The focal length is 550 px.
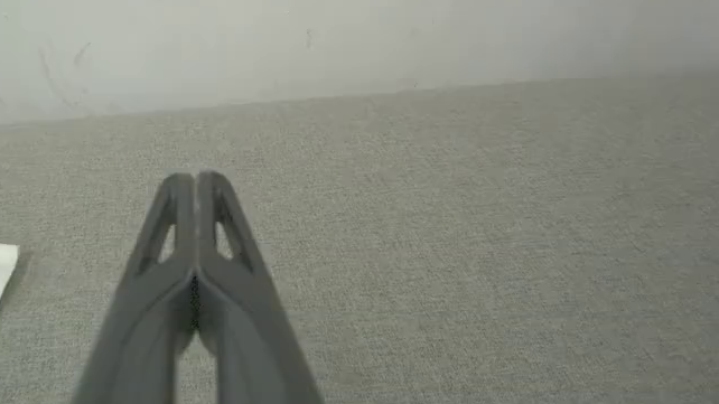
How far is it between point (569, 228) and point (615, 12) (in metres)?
0.399

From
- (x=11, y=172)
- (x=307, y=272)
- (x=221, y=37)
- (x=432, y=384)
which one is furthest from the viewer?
(x=221, y=37)

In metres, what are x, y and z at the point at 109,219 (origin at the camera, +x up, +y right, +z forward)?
(-0.012, -0.143, 0.299)

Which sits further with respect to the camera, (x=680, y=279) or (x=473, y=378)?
(x=680, y=279)

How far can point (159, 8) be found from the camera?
1.577 ft

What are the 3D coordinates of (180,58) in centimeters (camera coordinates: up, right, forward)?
(14.4, -17.5, 52.2)

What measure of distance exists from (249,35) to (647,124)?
335 millimetres

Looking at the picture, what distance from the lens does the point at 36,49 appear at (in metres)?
0.469

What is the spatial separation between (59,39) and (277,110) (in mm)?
239

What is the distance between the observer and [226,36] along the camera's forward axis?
0.521m

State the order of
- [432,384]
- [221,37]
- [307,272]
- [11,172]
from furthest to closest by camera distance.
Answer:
[221,37]
[11,172]
[307,272]
[432,384]

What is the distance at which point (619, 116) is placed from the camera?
44.7 centimetres

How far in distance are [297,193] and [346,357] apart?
0.375ft

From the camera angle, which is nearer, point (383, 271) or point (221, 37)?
point (383, 271)

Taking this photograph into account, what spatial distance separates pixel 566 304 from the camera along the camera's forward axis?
293mm

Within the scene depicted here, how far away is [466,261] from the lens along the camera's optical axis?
0.307 m

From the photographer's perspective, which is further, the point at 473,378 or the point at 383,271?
the point at 383,271

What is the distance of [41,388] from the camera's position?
217 millimetres

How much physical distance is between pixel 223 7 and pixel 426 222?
0.307m

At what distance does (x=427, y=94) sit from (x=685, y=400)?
0.888 ft

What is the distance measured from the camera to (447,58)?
0.613 m

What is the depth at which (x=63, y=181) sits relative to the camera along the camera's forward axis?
1.060ft

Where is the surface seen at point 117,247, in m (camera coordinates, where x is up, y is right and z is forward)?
(-0.026, -0.130, 0.282)
